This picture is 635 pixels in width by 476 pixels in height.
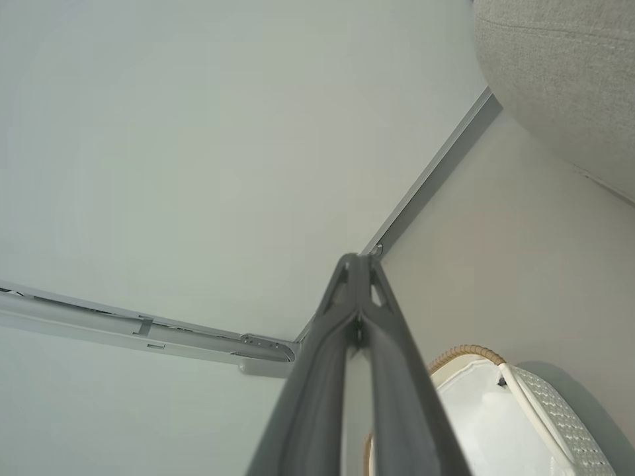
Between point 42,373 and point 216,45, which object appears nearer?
point 216,45

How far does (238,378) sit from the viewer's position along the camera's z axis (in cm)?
81.1

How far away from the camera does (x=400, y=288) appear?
0.76 metres

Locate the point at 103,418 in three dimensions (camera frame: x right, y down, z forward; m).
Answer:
(-0.398, 0.336, 0.625)

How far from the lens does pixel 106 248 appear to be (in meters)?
0.73

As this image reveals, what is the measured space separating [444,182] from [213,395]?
2.388 feet

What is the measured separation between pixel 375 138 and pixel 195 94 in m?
0.34

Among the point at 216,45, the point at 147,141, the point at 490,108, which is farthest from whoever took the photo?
the point at 490,108

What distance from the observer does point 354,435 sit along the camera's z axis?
0.72 metres

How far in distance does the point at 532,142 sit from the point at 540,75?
39.8 centimetres

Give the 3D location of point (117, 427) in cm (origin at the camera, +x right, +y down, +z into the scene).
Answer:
(-37.2, 35.4, 62.4)

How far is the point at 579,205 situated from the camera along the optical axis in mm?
453

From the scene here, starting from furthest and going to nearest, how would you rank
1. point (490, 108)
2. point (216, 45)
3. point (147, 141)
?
point (490, 108) → point (147, 141) → point (216, 45)

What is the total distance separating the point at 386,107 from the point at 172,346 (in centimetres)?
72.1

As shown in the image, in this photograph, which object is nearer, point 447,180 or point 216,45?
point 216,45

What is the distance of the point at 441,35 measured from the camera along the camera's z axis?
1.813ft

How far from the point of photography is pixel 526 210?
53.3cm

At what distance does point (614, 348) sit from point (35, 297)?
42.63 inches

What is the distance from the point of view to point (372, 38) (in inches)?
21.53

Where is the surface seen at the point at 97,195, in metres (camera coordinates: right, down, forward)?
(-0.422, -0.082, 0.654)

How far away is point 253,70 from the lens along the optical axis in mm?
561

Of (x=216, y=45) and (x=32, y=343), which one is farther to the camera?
(x=32, y=343)

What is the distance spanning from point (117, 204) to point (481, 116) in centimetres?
80.1
